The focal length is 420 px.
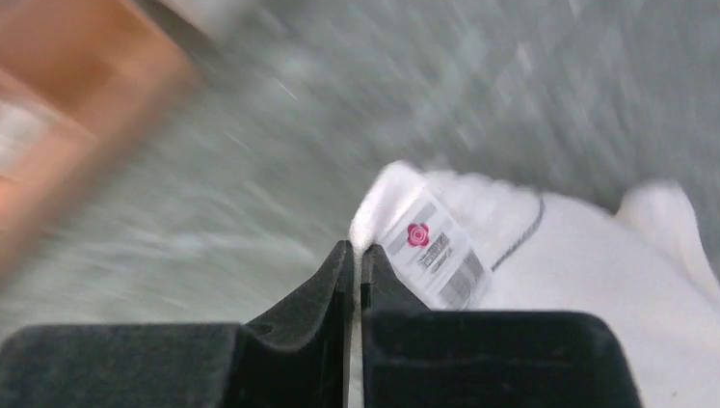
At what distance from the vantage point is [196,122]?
320 mm

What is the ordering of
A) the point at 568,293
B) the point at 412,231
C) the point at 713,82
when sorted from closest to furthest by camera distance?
the point at 412,231 < the point at 568,293 < the point at 713,82

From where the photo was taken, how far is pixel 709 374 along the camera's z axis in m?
0.263

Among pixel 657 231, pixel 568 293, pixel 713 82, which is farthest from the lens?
pixel 713 82

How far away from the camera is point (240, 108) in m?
0.322

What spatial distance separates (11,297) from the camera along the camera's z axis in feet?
0.989

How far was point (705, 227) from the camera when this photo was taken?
31.4 cm

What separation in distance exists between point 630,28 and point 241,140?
331 millimetres

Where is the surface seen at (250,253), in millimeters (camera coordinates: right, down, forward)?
(-79, 36, 308)

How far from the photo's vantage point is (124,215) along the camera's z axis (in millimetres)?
310

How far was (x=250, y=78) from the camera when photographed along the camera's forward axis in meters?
0.325

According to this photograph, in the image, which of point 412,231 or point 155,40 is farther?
point 155,40

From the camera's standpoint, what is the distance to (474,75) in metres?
0.328

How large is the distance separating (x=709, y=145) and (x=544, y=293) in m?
0.203

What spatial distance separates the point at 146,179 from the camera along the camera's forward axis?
0.314 meters

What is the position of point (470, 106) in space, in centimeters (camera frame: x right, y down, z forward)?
(8.7, -7.7, 32.5)

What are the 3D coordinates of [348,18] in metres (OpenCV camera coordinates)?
(-0.009, -0.148, 0.333)

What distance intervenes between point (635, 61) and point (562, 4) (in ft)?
0.251

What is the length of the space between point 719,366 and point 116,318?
16.20 inches

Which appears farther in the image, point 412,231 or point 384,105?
point 384,105

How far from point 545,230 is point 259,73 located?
23.9 cm

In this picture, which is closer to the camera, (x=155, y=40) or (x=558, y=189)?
(x=155, y=40)

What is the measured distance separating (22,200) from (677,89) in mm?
488
